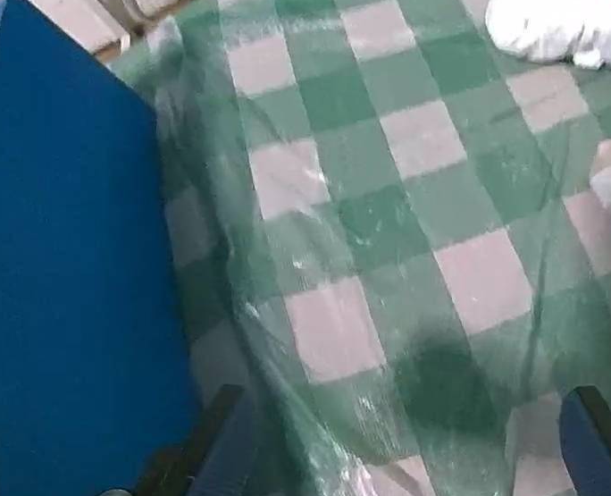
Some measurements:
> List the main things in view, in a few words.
Checked cloth, blue panel, white crumpled item, dark gripper tips
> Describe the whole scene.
A green and white checked covering with a shiny, wrinkled surface fills most of the view. A large flat blue surface stands along the left side, and something white and crumpled sits at the top right. The dark tips of a gripper reach in from the bottom edge.
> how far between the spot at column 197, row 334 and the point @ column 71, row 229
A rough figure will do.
In the real scene, the spot at column 197, row 334 and the point @ column 71, row 229 are separated by 7 centimetres, point to point.
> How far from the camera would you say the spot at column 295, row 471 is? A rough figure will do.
The depth of the spot at column 295, row 471 is 18 centimetres.
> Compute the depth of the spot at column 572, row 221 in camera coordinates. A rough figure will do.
From where the picture was taken, the spot at column 572, row 221 is about 19 centimetres away.
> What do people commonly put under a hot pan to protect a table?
A trivet or heatproof mat
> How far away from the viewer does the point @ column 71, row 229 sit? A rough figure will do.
The estimated depth of the point @ column 71, row 229 from the camera is 18 centimetres.
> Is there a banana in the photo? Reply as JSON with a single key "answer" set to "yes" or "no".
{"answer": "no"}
